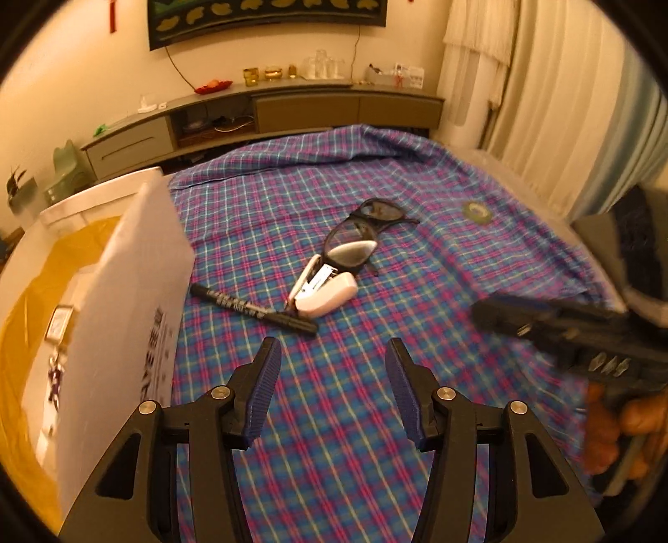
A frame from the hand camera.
depth order the white box located at <130, 301> vs the plaid cloth located at <418, 293> - farther = The plaid cloth
nearest to cam (point <447, 79>|the black marker located at <253, 308>) = The black marker located at <253, 308>
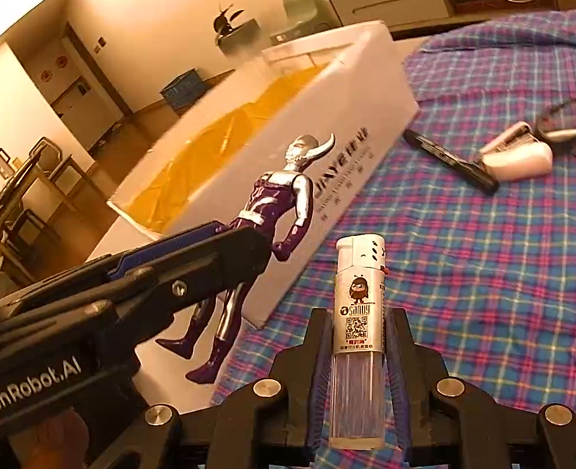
depth order point <133, 27> vs point <64, 167> - farther = Point <64, 167>
nearest to cam (point <344, 10>|point <335, 254>) = Point <335, 254>
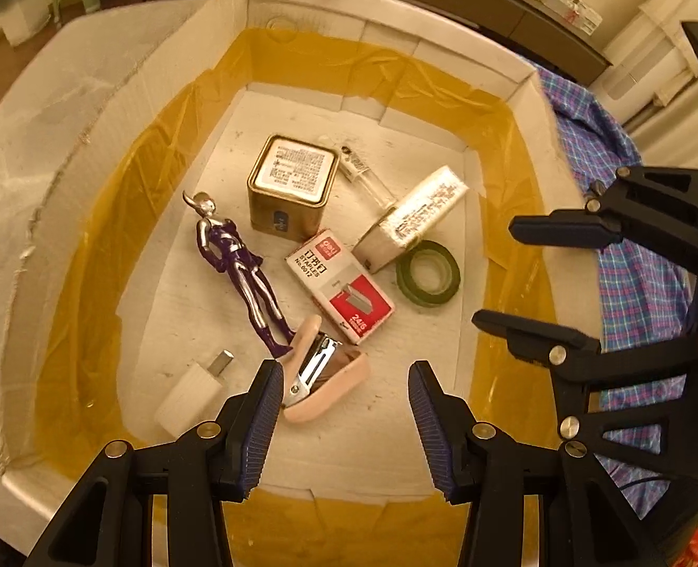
depth order the white cardboard box located at <505, 68> vs the white plug located at <192, 399> - farther = The white cardboard box
nearest to cam (point <433, 161>|point <227, 47>) = Point <227, 47>
